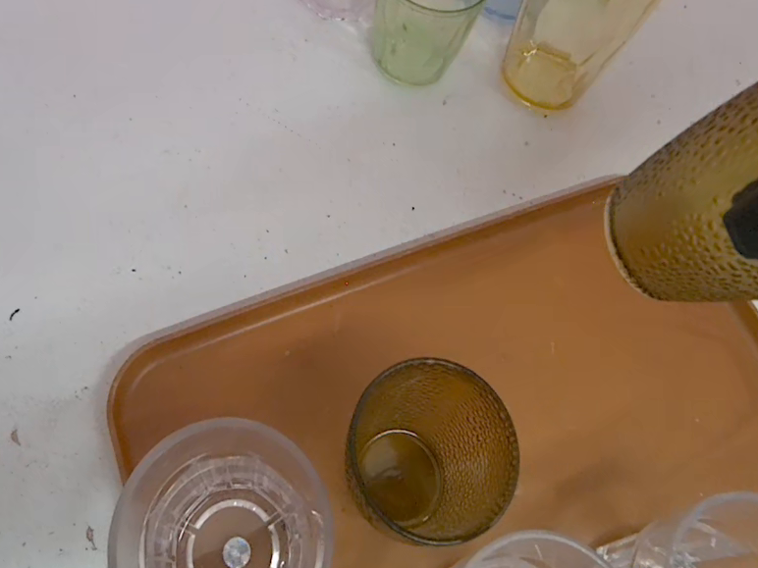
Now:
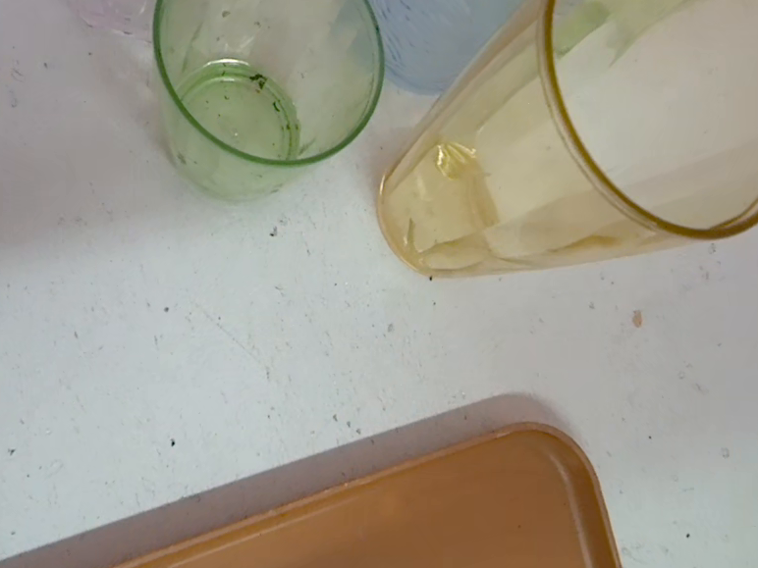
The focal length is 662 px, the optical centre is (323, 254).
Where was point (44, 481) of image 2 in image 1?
[348, 229]
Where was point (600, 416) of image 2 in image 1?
hidden
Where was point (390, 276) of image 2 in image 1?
[519, 117]
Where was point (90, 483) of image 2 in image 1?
[372, 229]
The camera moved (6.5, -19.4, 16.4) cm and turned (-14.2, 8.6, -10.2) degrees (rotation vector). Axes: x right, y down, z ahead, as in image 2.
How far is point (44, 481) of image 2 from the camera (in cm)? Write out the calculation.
Match in image 1: (348, 229)
Lens distortion: small, but non-square pixels can throw off triangulation
Depth ≈ 23.5 cm
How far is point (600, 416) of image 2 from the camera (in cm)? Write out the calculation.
Match in image 1: hidden, so can't triangulate
Depth ≈ 30.9 cm
